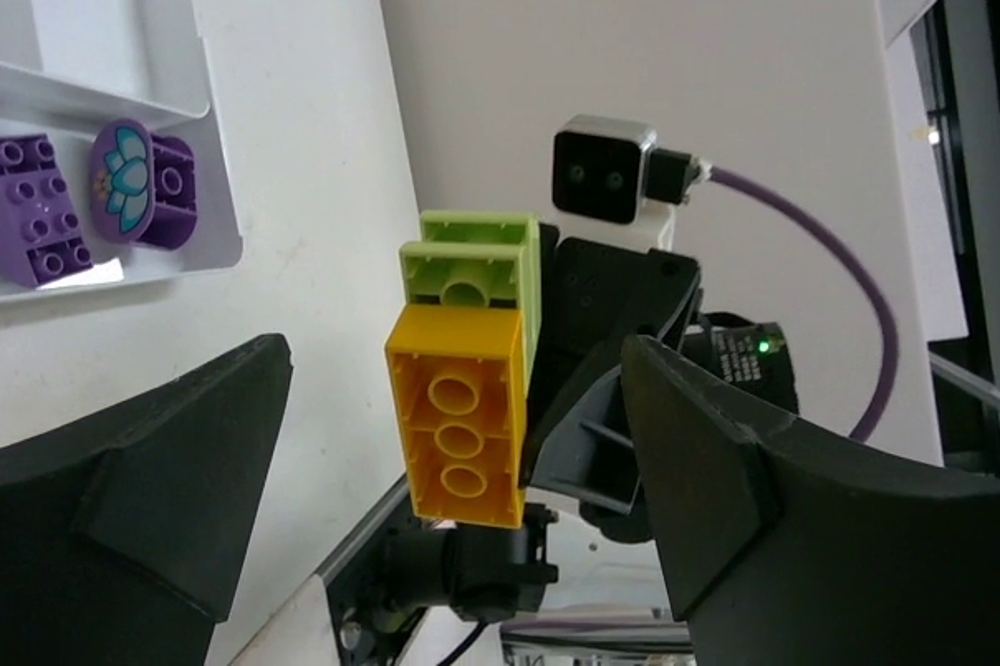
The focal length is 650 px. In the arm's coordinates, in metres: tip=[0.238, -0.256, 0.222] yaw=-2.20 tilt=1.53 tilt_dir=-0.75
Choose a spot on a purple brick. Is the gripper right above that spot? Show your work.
Purple brick: pixel (12, 181)
Spot straight below the gripper: (413, 356)
Gap right in the image ≈ 0.001 m
Gap up in the image ≈ 0.109 m
Image right, in the arm's axes = (cos(yaw), sin(yaw)) = (cos(-2.20), sin(-2.20)) = (-0.589, -0.808)
Image up, in the arm's axes = (-sin(yaw), cos(yaw)) = (0.808, -0.589)
Move = gap right × image right + gap up × image up = 0.001 × (-0.589, -0.808) + 0.109 × (0.808, -0.589) = (0.087, -0.065) m
New position = tip + move = (0.238, -0.256) + (0.087, -0.065) = (0.325, -0.321) m
Distance to move = √(0.087² + (-0.065)²) = 0.109 m
Lined up (within 0.02 m)? 0.109 ≥ 0.02, so no
